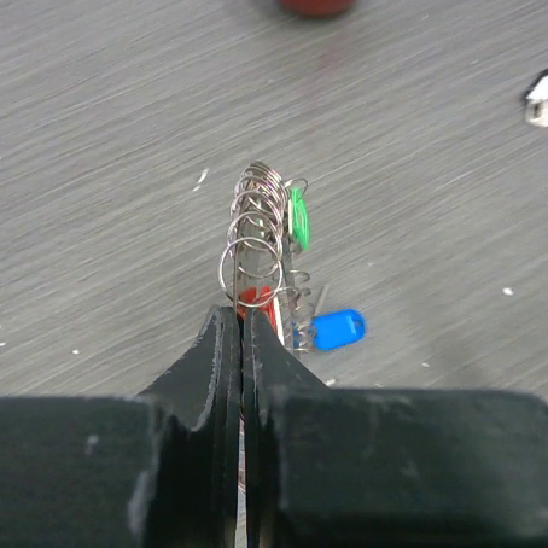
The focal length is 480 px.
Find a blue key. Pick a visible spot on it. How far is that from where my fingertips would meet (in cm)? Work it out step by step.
Where the fingertips would meet: pixel (240, 319), depth ≈ 14.9 cm
Blue key: pixel (342, 327), depth ≈ 30.8 cm
Ahead = object depth − fingertip depth = 30.8 − 14.9 = 15.9 cm
Right of the fingertips ≈ 6.2 cm
Down from the fingertips ≈ 2.5 cm
Straight-line distance = √(ahead² + right² + down²) = √(15.9² + 6.2² + 2.5²) = 17.2 cm
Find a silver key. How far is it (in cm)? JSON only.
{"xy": [543, 114], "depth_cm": 37.4}
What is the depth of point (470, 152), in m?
0.369
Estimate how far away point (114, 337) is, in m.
0.333
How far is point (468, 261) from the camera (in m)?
0.336
